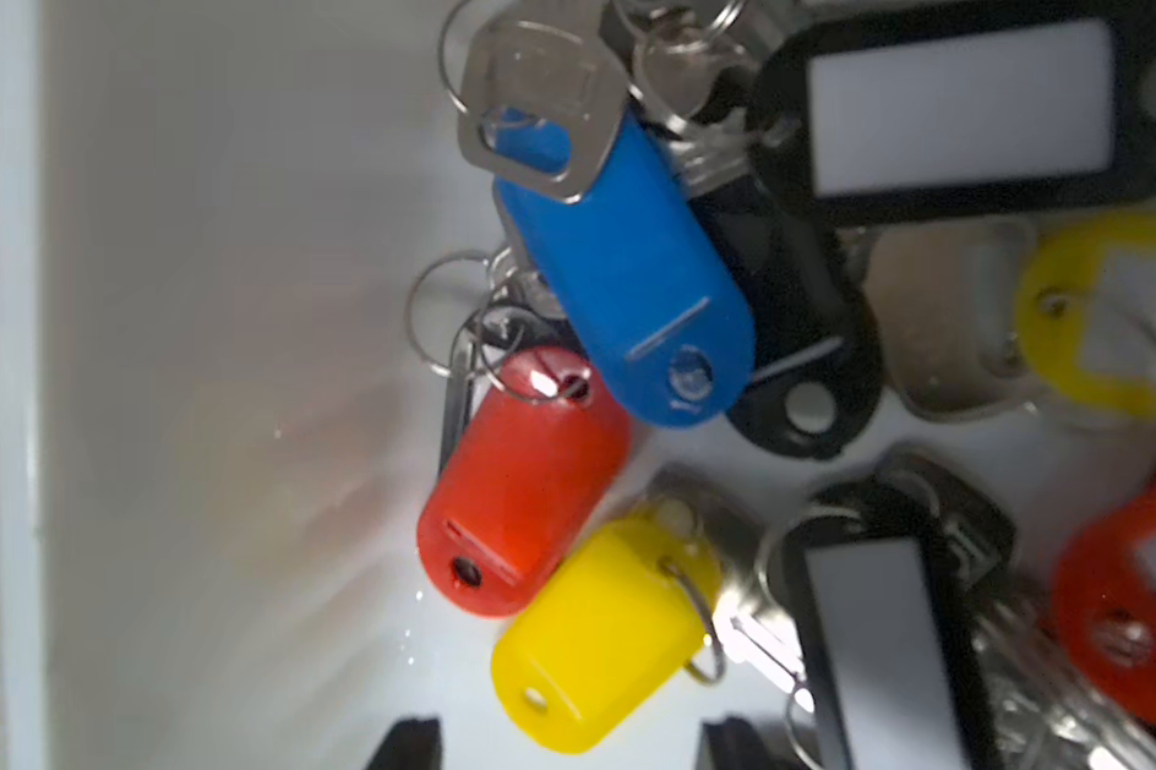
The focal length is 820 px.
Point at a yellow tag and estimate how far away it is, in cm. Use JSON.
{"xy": [590, 629], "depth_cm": 12.0}
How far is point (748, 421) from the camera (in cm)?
10.9
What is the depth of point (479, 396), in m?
0.129
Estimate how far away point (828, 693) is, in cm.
11.0
